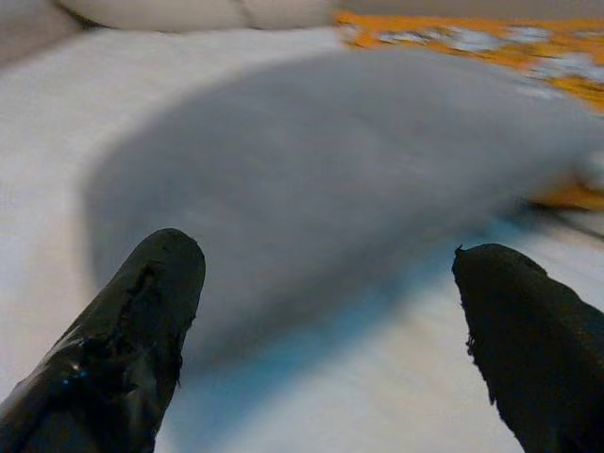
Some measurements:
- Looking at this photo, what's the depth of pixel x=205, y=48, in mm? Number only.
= 886
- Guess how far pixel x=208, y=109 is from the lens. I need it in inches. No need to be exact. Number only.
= 9
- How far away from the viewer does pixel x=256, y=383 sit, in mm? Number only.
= 247
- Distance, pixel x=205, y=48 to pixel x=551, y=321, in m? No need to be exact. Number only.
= 0.96
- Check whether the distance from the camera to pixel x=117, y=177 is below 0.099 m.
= No
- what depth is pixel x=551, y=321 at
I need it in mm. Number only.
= 67
